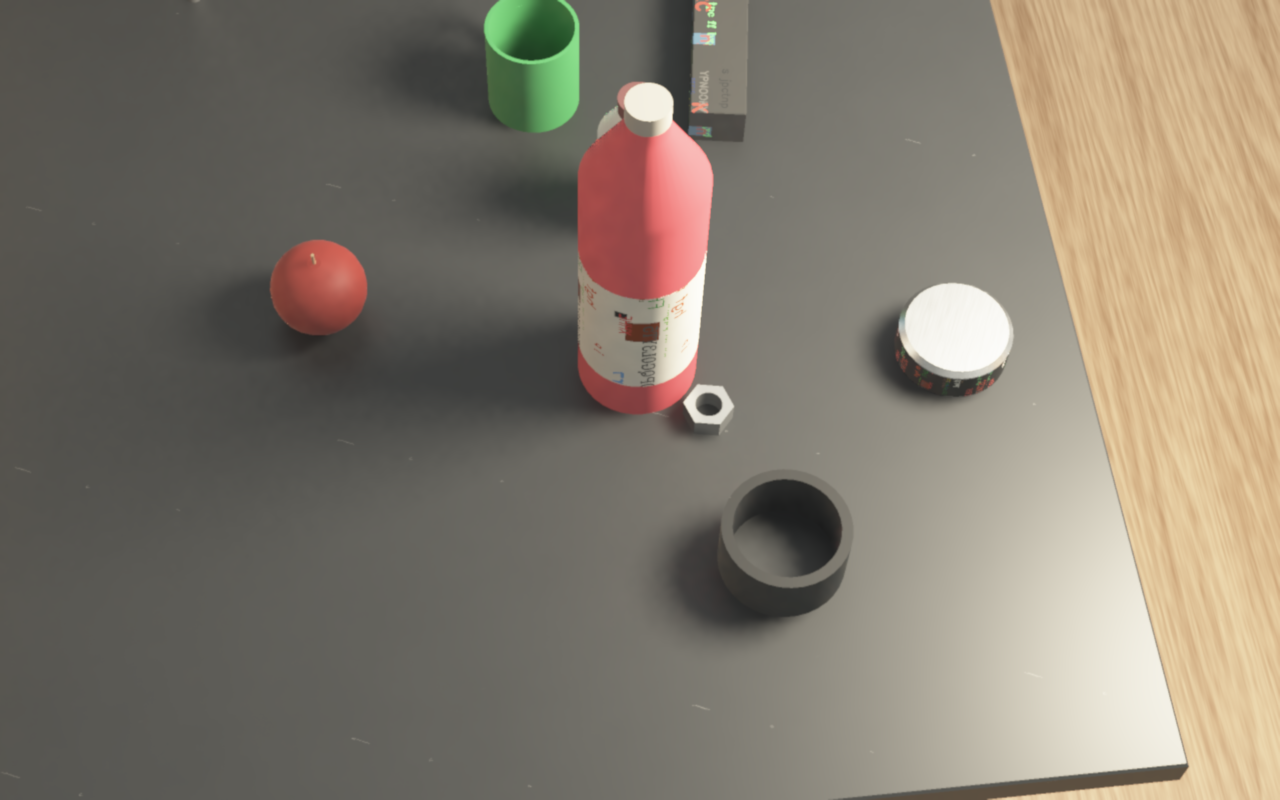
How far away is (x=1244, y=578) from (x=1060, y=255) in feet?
1.536

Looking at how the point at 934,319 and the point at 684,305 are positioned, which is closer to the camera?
the point at 684,305

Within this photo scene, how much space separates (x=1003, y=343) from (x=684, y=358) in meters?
0.239

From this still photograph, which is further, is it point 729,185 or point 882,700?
point 729,185

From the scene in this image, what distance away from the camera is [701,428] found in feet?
4.955

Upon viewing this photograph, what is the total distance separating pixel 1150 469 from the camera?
240.4 cm

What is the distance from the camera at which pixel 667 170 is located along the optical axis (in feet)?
4.282

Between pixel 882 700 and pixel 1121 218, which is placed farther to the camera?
pixel 1121 218

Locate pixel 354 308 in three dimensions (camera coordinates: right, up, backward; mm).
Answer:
(-210, 67, -1521)

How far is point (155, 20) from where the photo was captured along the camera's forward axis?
67.05 inches

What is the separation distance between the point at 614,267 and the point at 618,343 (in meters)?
0.092

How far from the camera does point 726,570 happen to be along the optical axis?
1439mm

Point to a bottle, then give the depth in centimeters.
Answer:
(641, 256), 134.7 centimeters

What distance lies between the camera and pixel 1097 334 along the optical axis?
8.191 feet

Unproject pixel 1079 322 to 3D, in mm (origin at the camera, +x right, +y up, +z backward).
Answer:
(533, 94, -2505)

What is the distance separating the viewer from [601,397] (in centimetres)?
152.1

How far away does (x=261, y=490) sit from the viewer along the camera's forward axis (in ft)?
4.873

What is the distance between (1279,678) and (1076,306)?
515 millimetres
